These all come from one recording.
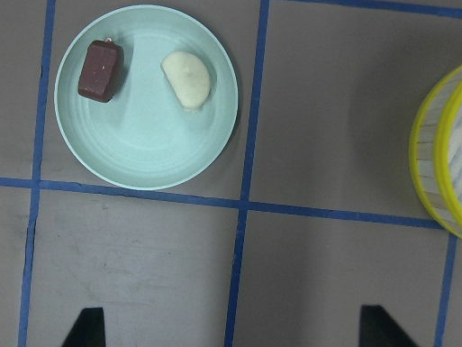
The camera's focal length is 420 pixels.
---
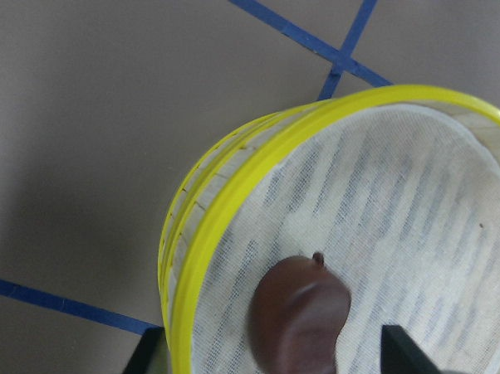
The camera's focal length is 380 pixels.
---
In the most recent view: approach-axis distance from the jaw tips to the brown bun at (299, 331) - 0.7 cm.
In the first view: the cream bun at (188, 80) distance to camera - 43.5 cm.
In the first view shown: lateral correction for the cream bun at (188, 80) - Left.
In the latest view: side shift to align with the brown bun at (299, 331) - Right by 1.3 cm.
